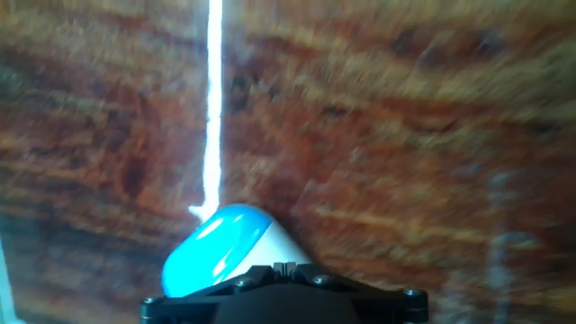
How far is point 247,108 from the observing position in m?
0.365

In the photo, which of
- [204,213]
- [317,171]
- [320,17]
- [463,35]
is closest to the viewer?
[463,35]

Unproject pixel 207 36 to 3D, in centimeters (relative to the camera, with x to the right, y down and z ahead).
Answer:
(-7.3, -10.6, 35.6)

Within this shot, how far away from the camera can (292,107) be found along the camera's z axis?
350 millimetres

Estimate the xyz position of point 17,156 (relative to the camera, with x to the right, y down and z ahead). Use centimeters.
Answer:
(-32.6, -0.2, 48.7)

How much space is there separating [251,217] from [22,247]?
0.354 meters

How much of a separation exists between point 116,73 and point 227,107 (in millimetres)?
123

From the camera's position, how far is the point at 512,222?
12.57 inches

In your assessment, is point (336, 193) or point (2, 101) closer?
point (336, 193)

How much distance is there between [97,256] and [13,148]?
0.532 ft

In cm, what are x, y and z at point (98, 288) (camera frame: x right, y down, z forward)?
(-23.7, 16.1, 50.5)

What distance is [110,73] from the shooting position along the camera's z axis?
404 millimetres

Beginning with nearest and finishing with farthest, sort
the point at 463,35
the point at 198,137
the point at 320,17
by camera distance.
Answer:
the point at 463,35 → the point at 320,17 → the point at 198,137

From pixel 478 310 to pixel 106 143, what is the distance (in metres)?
0.394

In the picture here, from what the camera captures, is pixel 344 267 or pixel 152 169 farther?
pixel 152 169

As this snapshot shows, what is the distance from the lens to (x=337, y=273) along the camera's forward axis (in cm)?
38.6

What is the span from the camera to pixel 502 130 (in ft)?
0.985

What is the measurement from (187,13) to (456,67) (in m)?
0.227

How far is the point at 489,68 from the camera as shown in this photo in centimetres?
29.0

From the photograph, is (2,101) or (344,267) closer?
(344,267)

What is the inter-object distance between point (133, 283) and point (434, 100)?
391 millimetres

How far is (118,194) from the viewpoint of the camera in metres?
0.450

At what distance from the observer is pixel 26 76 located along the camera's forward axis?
1.456 ft
